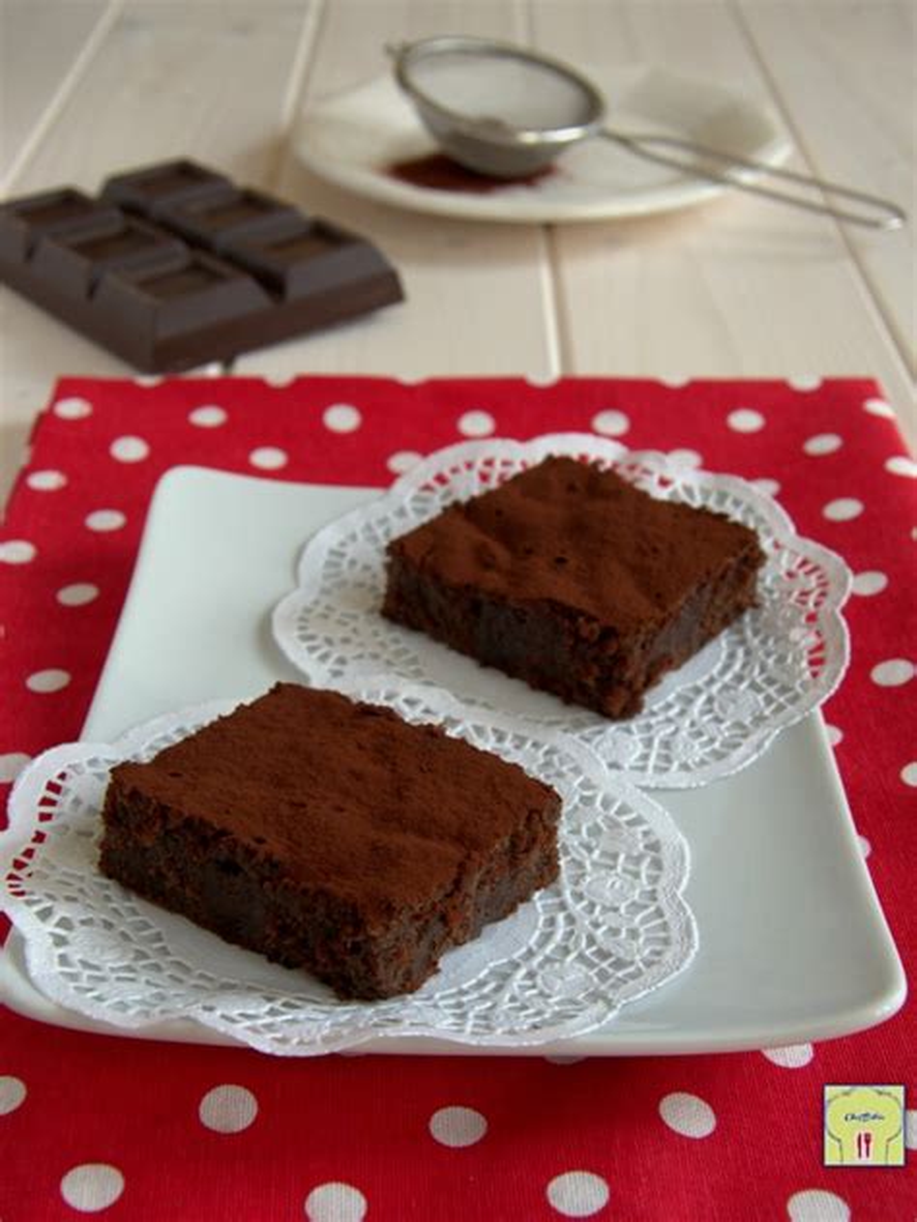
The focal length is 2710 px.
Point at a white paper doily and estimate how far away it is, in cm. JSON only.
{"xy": [680, 708], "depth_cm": 57.7}
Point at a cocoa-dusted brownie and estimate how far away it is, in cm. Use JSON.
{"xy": [333, 838], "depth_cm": 51.0}
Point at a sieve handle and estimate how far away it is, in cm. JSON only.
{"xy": [732, 178], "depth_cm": 81.6}
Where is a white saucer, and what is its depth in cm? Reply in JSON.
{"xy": [577, 174], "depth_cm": 81.4}
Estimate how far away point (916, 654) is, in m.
0.599
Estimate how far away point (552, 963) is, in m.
0.509
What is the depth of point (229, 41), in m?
0.971
